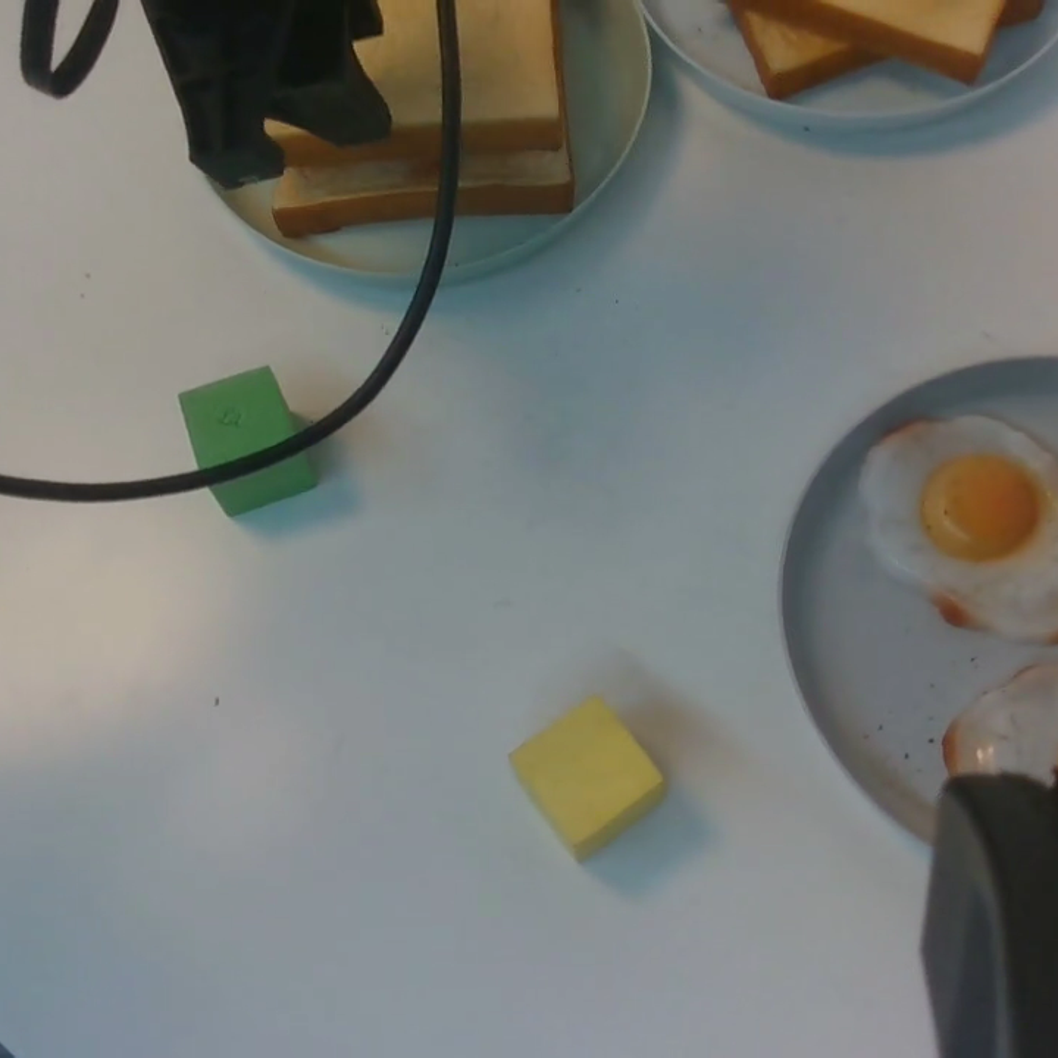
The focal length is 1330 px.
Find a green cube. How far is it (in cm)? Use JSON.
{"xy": [238, 420], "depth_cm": 45.6}
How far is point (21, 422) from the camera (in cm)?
50.8
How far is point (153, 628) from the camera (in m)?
0.473
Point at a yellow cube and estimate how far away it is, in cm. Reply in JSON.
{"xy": [591, 781], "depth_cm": 40.5}
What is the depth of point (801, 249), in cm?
51.3
